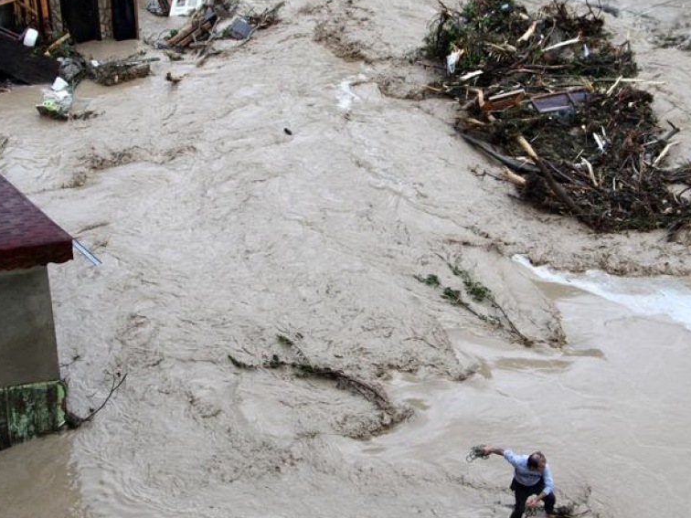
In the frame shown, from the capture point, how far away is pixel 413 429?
11068mm

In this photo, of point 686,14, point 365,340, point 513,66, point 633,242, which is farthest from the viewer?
point 686,14

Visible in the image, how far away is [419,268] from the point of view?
13.8 meters

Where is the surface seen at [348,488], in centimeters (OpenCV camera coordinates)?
(4, 248, 1022)

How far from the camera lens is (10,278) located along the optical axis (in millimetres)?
9729

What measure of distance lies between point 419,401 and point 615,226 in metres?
5.46

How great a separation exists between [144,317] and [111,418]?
1.99 metres

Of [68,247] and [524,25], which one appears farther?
[524,25]

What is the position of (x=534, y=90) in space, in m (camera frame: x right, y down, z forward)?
(3.63, -3.23, 18.02)

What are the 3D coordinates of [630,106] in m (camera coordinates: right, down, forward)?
(5.41, -2.90, 17.73)

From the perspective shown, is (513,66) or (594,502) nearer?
(594,502)

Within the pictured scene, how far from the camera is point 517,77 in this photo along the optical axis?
18.3 metres

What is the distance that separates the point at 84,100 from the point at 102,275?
6.76 m

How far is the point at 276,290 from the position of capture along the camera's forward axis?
43.4 feet

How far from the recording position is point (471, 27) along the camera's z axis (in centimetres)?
1958

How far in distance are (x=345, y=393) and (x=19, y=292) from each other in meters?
3.95

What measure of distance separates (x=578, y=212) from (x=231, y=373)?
6631mm

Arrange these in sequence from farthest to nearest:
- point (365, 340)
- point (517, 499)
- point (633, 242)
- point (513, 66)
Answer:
point (513, 66)
point (633, 242)
point (365, 340)
point (517, 499)

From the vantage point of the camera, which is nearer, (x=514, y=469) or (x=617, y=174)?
(x=514, y=469)

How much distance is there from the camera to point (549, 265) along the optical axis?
14337 millimetres

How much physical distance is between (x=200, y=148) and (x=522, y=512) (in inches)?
388

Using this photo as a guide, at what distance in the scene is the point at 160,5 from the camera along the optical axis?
76.5ft

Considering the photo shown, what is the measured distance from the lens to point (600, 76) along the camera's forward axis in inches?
746
